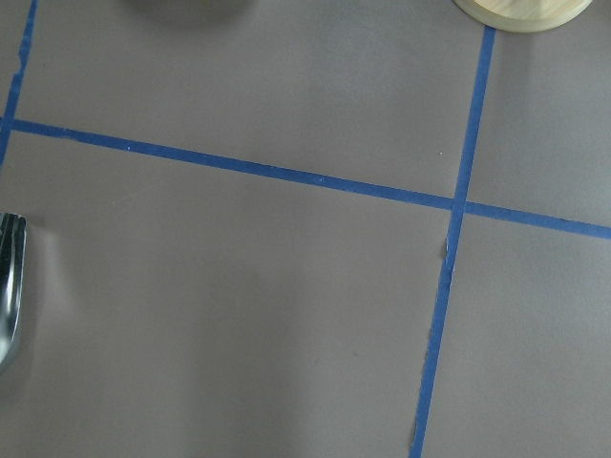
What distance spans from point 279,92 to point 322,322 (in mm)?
202

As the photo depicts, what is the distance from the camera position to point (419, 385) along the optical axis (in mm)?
365

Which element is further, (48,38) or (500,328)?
(48,38)

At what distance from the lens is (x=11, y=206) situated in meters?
0.385

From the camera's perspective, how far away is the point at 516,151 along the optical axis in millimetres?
374

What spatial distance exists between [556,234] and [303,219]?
21.2 centimetres

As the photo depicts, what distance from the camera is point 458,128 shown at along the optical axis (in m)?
0.377

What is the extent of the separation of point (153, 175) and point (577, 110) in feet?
1.204

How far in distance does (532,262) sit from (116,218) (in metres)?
0.354

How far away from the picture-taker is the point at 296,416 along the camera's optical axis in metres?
0.366

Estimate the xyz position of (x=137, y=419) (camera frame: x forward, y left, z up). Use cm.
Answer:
(37.0, 14.2, -16.1)

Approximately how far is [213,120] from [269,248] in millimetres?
122

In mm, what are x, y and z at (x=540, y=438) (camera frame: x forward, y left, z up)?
(360, -192, -173)

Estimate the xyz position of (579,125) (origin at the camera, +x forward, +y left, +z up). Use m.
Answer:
(0.374, -0.231, 0.087)

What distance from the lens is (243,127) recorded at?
383mm

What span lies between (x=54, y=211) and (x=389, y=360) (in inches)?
12.36

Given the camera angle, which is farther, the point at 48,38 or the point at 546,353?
the point at 48,38

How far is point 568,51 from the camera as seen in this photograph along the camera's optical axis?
378mm

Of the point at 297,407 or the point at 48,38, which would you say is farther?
the point at 48,38

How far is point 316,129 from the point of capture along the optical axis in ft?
1.248

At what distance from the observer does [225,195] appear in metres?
0.379
